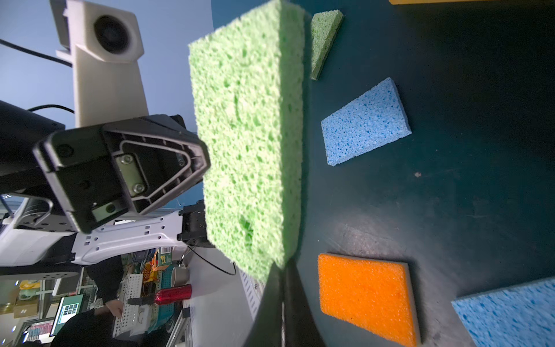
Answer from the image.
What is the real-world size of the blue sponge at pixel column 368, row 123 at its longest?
Roughly 11.9 cm.
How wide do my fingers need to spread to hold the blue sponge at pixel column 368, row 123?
Roughly 7.8 cm.
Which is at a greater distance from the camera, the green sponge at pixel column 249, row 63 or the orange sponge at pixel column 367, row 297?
The orange sponge.
